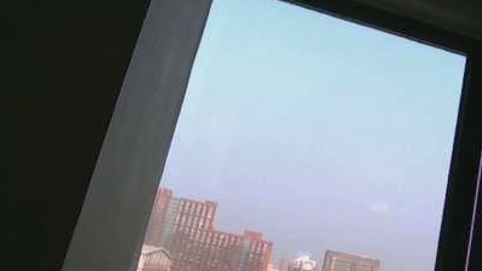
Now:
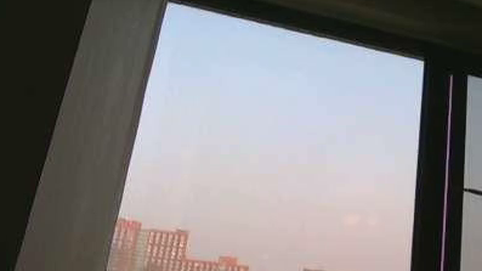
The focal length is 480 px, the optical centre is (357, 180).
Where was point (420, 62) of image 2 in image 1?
[463, 58]
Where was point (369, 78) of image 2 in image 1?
[410, 69]
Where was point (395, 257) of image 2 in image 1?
[420, 250]
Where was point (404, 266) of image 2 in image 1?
[429, 260]
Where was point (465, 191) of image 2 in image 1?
out of view
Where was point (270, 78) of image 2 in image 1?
[311, 62]
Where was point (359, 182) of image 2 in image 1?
[391, 173]
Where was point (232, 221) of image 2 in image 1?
[264, 201]
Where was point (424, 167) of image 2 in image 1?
[457, 163]
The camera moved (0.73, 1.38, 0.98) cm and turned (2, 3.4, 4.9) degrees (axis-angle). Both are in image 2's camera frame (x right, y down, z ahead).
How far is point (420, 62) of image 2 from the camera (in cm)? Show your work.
In image 1: (463, 58)
Lens distortion: small
With the camera's turn undone = (463, 58) rotated by (-2, -3.4, -4.9) degrees = (423, 70)
Shift in y = 70 - 62 = 8 px, too small to triangulate
Depth by eye ≈ 124.3 cm
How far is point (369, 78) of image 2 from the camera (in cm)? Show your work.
In image 1: (410, 69)
Lens distortion: small
With the camera's turn undone = (410, 69) rotated by (-2, -3.4, -4.9) degrees = (372, 84)
Shift in y = 84 - 78 = 6 px, too small to triangulate
Depth by eye ≈ 119.5 cm
